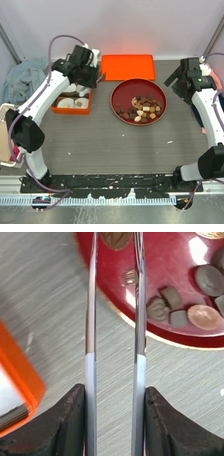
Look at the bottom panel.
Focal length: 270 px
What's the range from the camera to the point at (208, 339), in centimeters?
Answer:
30.5 centimeters
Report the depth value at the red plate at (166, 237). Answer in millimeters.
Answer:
289 millimeters
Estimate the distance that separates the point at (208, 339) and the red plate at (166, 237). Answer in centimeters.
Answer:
12.0 centimeters
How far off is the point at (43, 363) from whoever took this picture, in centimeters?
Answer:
31.8 centimeters
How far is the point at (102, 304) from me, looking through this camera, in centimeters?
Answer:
30.5 centimeters
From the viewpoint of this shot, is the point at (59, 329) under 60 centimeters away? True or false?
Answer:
true
